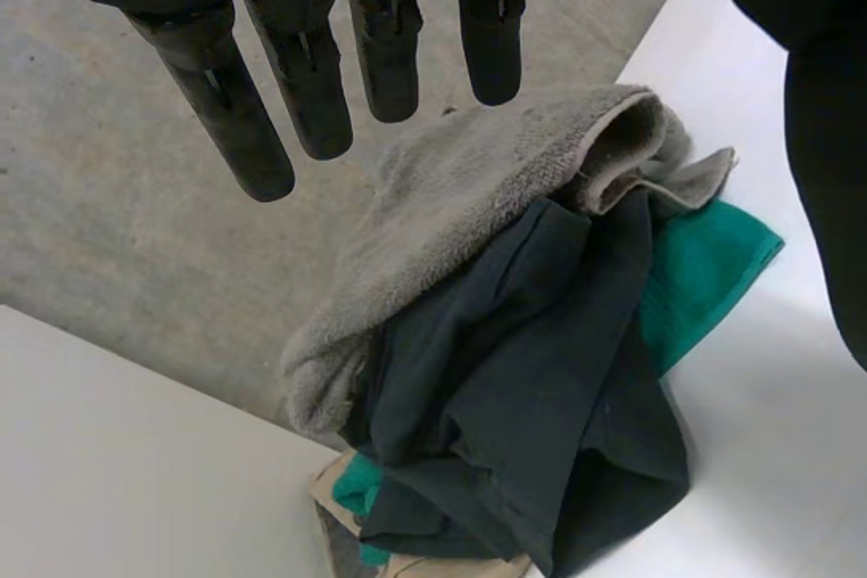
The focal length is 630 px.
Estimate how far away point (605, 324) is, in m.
0.307
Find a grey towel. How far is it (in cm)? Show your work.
Position in the image: (465, 174)
Opposite edges: (307, 322), (661, 102)
Apparent span = √((661 - 307)² + (322 - 102)²) = 417 px
Physical span ≈ 24.1 cm
Distance from the camera = focal length · physical span / apparent span = 630 · 24.1 / 417 = 36.4 cm
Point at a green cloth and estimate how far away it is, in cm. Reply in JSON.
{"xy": [711, 250], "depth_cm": 33.5}
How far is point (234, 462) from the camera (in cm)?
60.2
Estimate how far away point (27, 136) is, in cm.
58.6
